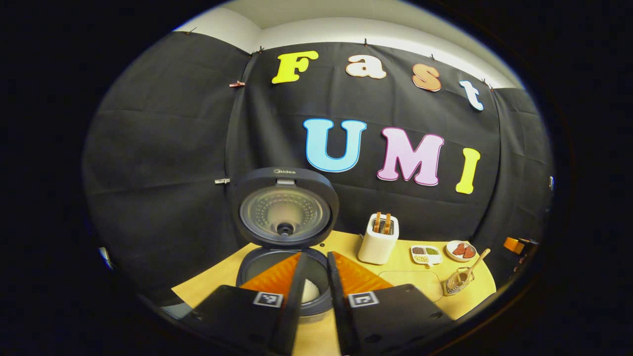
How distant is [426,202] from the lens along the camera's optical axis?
670 mm

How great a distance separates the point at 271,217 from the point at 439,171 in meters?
0.811

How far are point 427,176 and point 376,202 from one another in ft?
1.025

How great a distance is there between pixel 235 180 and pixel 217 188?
13.3cm

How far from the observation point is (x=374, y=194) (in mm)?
745

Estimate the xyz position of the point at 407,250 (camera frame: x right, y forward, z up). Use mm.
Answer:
(427, 583, -366)

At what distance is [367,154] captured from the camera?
732 millimetres

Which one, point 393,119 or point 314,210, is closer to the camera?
point 314,210

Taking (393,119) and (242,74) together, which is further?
(242,74)

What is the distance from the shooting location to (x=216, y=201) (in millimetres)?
812

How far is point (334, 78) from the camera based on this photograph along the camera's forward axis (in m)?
0.707

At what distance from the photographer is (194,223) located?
2.113ft

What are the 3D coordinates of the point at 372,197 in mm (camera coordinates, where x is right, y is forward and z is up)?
(284, 749, -91)

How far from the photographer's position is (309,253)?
37.5 centimetres

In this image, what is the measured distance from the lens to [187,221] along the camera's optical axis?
23.84 inches

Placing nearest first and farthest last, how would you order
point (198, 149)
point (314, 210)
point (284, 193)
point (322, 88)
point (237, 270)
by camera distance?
point (284, 193) < point (314, 210) < point (237, 270) < point (198, 149) < point (322, 88)

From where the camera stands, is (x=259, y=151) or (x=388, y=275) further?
(x=259, y=151)

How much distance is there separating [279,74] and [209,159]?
0.730 meters

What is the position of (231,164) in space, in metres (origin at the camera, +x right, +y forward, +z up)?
(-0.519, 0.873, 0.116)

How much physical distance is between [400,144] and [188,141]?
1.068 meters

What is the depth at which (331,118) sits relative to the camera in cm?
75.3

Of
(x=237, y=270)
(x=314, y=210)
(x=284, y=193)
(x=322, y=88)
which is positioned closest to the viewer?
(x=284, y=193)

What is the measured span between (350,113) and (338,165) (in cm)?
31.7
